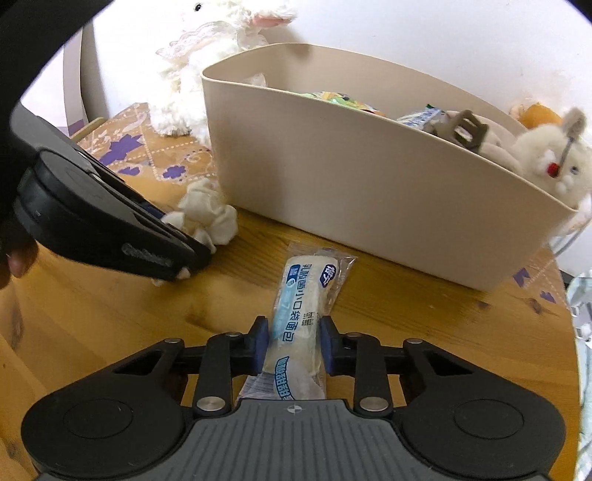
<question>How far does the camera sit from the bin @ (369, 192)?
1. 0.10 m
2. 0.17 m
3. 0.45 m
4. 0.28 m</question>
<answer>2.</answer>
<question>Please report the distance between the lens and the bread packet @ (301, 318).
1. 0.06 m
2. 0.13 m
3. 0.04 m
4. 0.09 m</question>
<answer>2.</answer>
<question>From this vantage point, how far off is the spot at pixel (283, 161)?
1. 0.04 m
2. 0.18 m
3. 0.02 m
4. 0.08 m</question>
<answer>2.</answer>
